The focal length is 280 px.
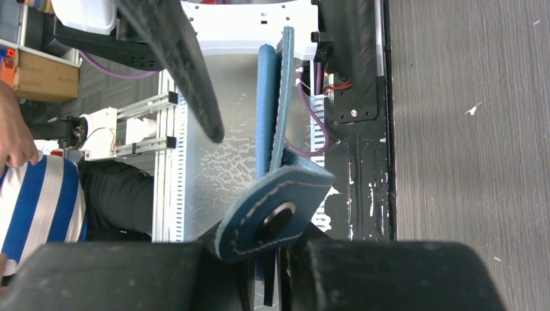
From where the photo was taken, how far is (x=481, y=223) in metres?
0.354

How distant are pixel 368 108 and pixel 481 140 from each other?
0.505 ft

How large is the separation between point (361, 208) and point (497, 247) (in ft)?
0.561

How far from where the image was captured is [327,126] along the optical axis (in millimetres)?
482

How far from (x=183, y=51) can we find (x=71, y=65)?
366.0 cm

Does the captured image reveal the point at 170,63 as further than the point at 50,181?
No

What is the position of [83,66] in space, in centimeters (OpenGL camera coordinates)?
(-201.9, 99.5, -297.8)

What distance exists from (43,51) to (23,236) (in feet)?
9.914

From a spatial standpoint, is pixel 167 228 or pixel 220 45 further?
pixel 167 228

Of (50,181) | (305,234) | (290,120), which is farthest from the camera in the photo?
(50,181)

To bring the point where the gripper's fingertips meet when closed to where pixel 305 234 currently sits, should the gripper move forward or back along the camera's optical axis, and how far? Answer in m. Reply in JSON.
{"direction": "back", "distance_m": 0.064}

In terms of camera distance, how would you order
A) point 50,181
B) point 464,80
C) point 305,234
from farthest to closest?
point 50,181 → point 464,80 → point 305,234

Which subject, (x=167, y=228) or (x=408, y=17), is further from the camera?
(x=167, y=228)

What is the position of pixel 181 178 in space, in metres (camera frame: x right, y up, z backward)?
(-0.220, -0.048, -0.684)

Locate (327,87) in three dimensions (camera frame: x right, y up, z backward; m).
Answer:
(0.097, 0.123, -0.483)

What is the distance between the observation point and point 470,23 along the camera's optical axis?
37.9cm

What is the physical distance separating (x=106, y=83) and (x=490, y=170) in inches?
120.25

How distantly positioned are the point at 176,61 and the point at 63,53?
3831 millimetres

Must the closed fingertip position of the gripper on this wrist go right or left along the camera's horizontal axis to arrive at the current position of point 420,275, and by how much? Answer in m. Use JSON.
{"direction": "right", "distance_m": 0.020}

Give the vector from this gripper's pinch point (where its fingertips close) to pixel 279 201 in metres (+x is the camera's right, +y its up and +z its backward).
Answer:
(0.005, 0.008, 0.080)

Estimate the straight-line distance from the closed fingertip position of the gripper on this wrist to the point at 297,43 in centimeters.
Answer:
25.8

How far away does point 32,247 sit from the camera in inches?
28.65

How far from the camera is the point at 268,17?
1.125ft

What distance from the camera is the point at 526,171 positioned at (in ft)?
1.096

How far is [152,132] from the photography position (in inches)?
30.21

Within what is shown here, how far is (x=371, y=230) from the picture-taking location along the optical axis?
428 millimetres

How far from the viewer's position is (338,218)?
17.99 inches
